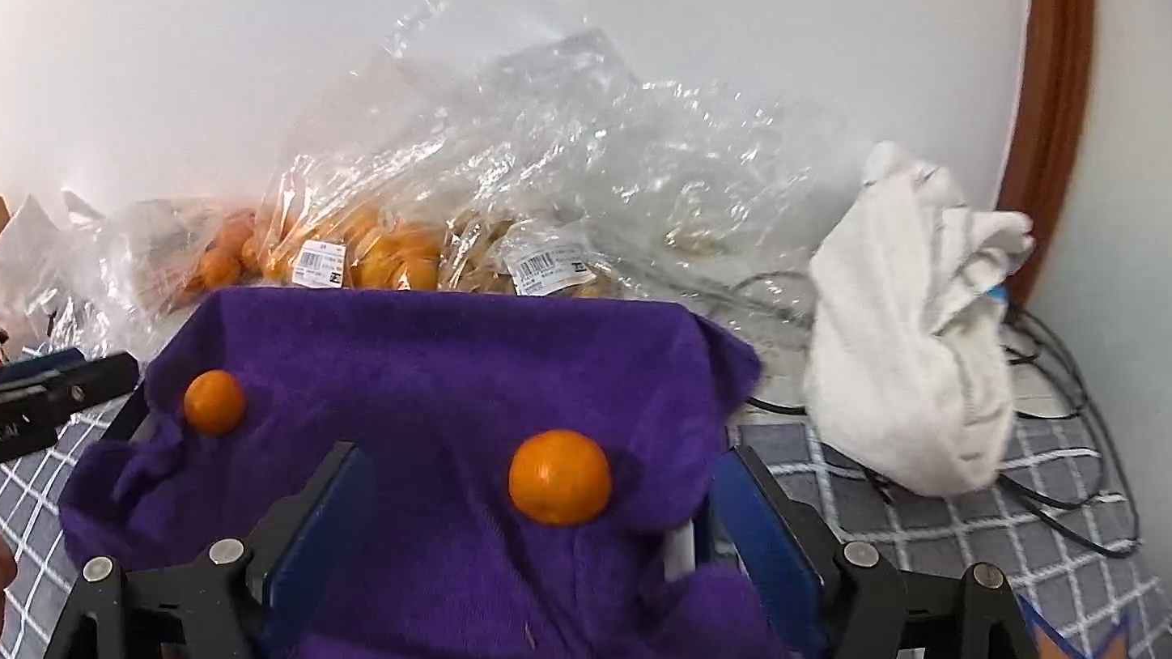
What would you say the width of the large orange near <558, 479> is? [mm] ~41 millimetres
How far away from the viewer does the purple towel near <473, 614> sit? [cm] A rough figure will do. ~17 centimetres
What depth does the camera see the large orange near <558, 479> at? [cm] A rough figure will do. ~19 centimetres
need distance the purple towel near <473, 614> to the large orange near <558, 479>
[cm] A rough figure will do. ~7 centimetres
